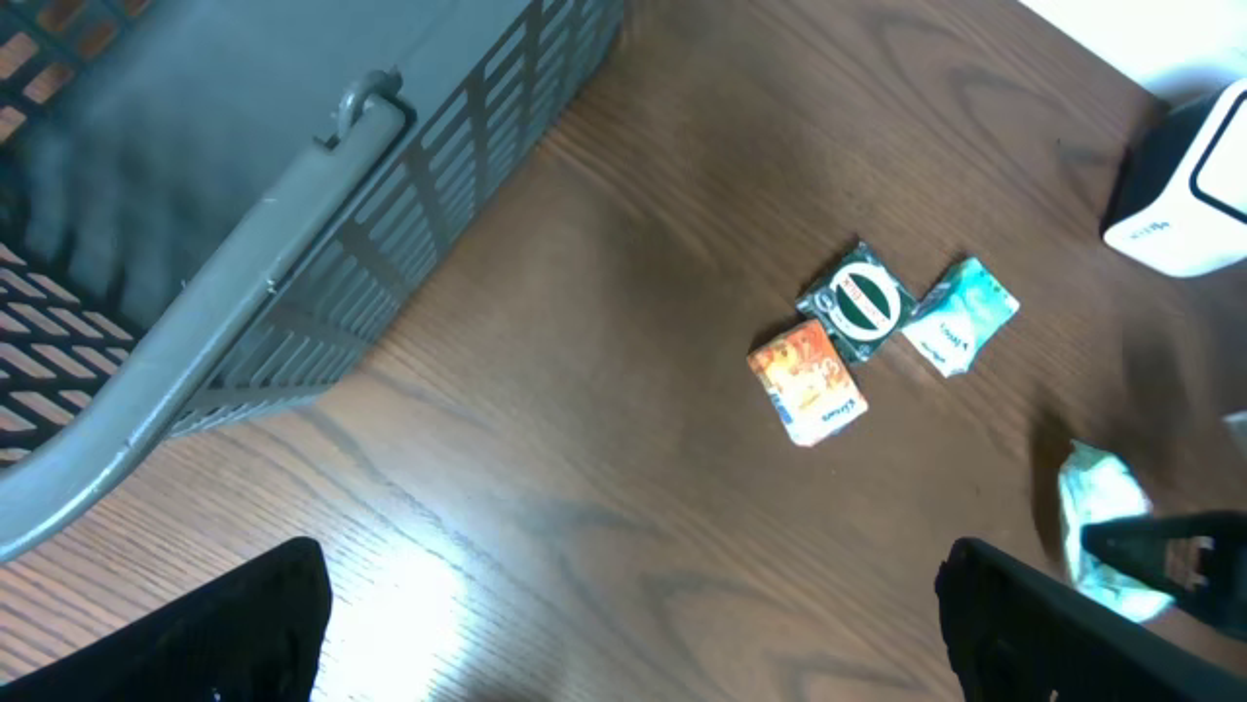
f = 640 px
- In photo terms, if a rope tied to the basket at x=123, y=373 is pulled leftwards, does the basket at x=123, y=373 move toward the centre or away from the centre? Return JSON.
- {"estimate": "away from the centre"}
- Nudging the basket at x=123, y=373 so it sits further from the image's vertical centre line means moving it which way, left or right? Return JSON.
- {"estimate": "left"}
